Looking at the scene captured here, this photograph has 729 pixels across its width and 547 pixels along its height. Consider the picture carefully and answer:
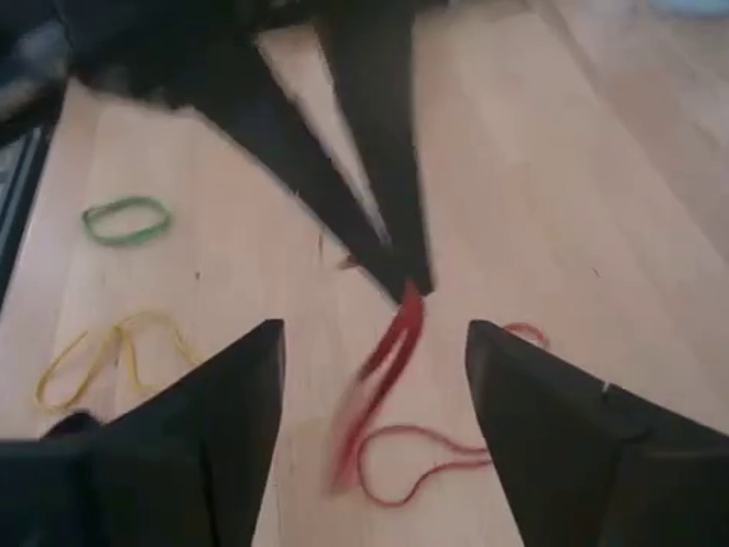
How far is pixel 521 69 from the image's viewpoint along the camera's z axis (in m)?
0.44

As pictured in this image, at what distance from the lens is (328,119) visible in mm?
419

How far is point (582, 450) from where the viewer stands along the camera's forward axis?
0.07 meters

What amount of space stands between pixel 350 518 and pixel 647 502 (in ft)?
0.69

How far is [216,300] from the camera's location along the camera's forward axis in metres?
0.32

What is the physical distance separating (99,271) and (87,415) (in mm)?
118

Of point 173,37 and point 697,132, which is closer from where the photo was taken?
point 173,37

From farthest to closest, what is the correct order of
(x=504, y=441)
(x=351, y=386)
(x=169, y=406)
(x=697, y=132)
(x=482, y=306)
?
(x=697, y=132), (x=482, y=306), (x=351, y=386), (x=504, y=441), (x=169, y=406)

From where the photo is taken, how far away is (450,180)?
0.37 meters

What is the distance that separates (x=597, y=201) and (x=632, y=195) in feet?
0.08

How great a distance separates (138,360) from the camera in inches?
11.75

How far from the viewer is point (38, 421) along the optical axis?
27.9 cm

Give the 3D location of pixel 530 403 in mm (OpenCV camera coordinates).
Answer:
(27, 21, 82)

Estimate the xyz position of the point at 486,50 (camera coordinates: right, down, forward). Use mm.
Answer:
(111, -204, 459)

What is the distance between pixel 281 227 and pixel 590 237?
20.8 centimetres

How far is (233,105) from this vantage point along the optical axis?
93mm

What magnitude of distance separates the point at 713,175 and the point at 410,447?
28.3 centimetres

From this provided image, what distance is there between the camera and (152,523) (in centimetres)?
4.2

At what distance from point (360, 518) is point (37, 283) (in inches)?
10.91

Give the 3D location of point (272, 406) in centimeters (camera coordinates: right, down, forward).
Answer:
(-1.7, 2.4, 9.0)

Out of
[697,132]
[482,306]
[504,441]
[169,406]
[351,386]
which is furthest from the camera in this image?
[697,132]

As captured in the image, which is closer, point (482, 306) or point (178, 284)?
point (482, 306)

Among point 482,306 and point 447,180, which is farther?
point 447,180
